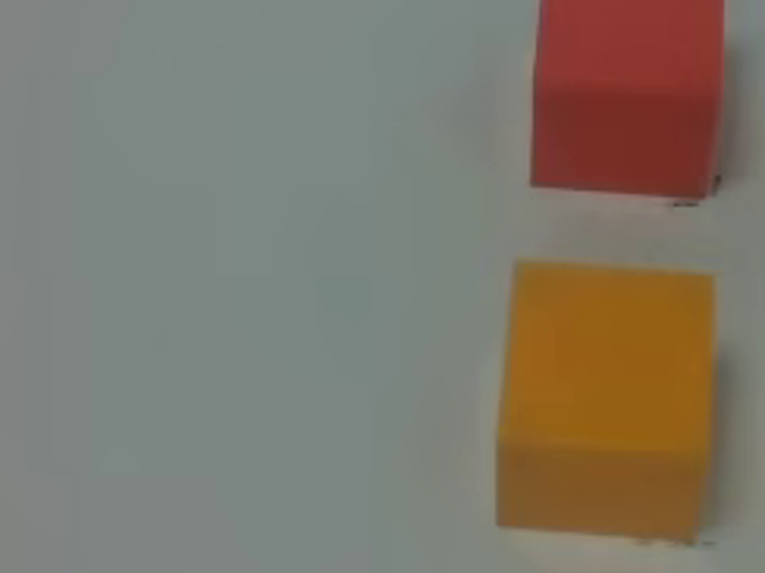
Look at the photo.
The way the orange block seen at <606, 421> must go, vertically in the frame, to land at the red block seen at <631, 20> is up.
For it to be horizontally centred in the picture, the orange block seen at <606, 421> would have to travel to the left.
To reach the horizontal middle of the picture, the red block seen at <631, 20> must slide left.
